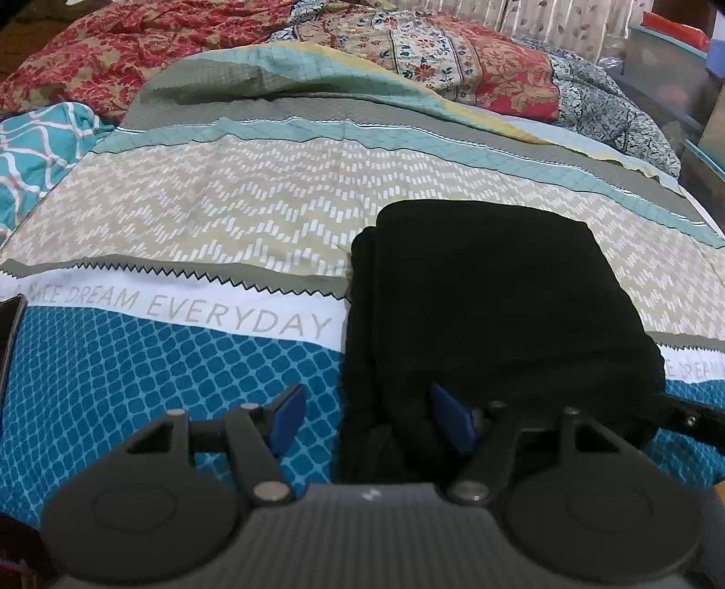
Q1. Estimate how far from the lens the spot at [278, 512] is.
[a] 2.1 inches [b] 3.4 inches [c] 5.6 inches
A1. [a]

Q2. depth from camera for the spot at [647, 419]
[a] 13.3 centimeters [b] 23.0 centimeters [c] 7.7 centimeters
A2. [a]

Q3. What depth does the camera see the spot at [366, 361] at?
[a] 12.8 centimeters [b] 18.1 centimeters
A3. [b]

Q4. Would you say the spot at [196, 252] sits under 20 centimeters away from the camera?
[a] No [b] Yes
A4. [a]

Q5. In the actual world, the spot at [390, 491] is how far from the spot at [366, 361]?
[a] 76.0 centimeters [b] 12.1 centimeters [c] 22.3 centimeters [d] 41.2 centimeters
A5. [b]

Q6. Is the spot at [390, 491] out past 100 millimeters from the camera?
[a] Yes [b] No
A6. [b]

